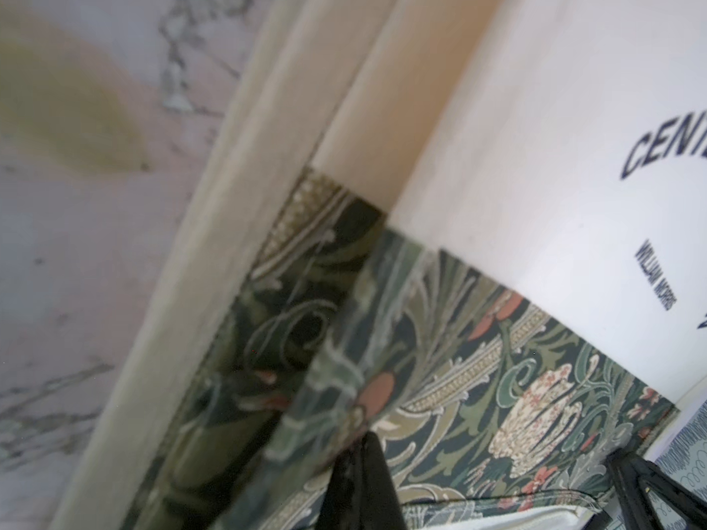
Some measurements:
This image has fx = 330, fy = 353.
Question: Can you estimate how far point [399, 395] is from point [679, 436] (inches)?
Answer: 29.9 inches

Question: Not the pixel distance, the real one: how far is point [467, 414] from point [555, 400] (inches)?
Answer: 2.1 inches

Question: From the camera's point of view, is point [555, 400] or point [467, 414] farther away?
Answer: Point [555, 400]

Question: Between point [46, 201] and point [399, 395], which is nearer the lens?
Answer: Point [46, 201]

